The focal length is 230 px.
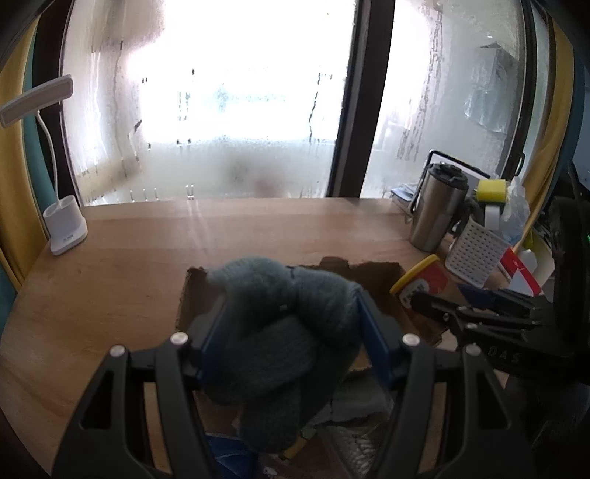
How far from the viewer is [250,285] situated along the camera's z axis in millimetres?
106

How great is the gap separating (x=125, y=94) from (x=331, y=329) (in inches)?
23.27

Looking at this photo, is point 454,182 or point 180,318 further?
point 454,182

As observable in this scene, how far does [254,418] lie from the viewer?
85 mm

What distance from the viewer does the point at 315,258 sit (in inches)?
14.49

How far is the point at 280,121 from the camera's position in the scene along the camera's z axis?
467 mm

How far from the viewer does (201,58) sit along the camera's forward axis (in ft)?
1.089

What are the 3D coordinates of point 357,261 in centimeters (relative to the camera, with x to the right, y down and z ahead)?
(11.0, 3.9, 37.3)

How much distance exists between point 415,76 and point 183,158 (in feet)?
2.003

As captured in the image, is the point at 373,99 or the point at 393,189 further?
the point at 393,189

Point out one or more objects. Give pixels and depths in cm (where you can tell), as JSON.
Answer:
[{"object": "wooden tabletop", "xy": [122, 265], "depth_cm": 29.4}, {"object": "fogged window", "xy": [236, 111]}, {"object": "soft grey knitted glove", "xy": [280, 332], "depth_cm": 10.2}, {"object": "dark frame post", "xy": [363, 100], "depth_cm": 41.8}]

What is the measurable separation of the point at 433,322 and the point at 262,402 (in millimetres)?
141

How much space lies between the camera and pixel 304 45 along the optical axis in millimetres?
358

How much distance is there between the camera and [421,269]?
165 millimetres

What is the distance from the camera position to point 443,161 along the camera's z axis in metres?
0.431

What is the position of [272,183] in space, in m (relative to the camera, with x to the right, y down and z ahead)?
(-0.053, -0.141, 0.564)

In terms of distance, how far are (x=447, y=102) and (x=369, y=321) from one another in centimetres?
67.6

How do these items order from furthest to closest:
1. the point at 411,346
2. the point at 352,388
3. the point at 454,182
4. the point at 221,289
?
the point at 454,182
the point at 352,388
the point at 221,289
the point at 411,346
